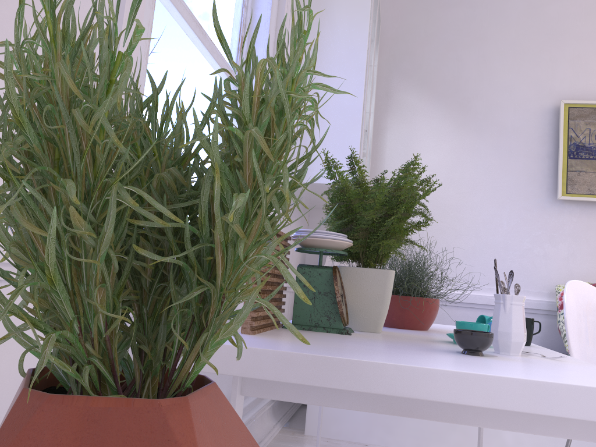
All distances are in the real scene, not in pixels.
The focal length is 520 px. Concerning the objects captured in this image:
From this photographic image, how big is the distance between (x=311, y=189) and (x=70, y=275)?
2.49 m

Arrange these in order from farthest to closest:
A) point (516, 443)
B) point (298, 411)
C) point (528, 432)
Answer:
point (298, 411) → point (516, 443) → point (528, 432)

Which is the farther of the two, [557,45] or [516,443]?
[557,45]

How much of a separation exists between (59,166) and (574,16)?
3.88 m

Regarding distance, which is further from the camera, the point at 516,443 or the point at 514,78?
the point at 514,78

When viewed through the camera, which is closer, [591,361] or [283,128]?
[283,128]

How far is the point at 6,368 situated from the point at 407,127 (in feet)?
9.87

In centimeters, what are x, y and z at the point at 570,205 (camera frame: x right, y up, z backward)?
(169, 11, -319)

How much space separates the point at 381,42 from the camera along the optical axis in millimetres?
3554

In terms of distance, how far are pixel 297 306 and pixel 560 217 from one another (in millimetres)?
2497

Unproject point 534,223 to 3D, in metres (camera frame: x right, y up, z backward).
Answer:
(1.47, 0.00, -3.21)

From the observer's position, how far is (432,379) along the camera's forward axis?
2.62 feet

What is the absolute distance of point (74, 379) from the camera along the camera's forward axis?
236 millimetres

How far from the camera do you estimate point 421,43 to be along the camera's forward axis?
3501 millimetres

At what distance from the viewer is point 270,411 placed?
266 cm

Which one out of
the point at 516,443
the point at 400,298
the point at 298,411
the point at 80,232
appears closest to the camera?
the point at 80,232

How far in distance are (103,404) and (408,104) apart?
3.46 meters

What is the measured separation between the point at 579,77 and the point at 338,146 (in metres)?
1.85

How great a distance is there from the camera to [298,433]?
259cm

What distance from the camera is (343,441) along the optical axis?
2.52 metres

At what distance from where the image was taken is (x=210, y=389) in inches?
10.3

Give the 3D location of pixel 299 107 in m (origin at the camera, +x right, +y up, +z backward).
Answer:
(0.00, 0.06, -0.28)

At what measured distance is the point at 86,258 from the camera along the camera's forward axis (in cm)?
22
